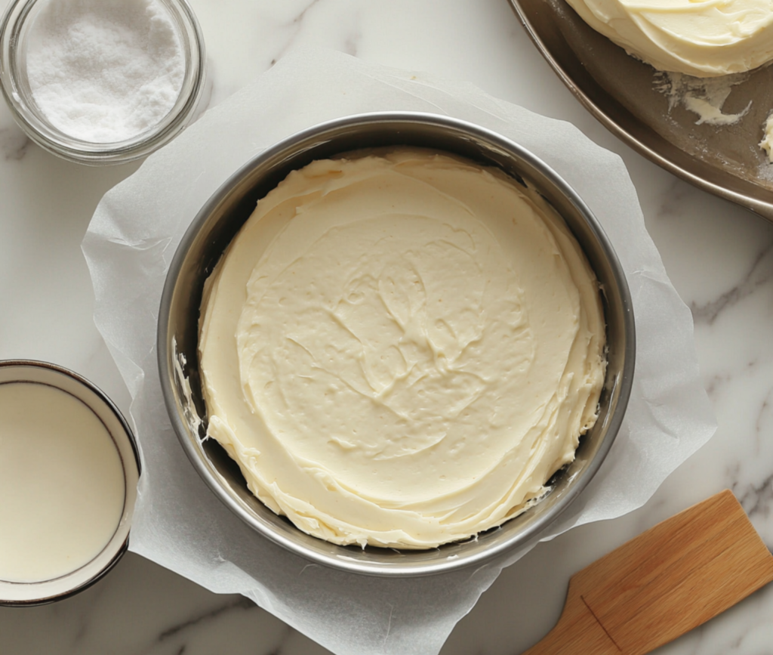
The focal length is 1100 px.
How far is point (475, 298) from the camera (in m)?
0.48
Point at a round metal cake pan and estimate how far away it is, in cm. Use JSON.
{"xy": [231, 221], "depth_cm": 48.9}
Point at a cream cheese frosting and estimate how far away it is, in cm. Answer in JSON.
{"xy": [400, 350], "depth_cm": 48.1}
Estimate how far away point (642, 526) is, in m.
0.52
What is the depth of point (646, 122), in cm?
53.3
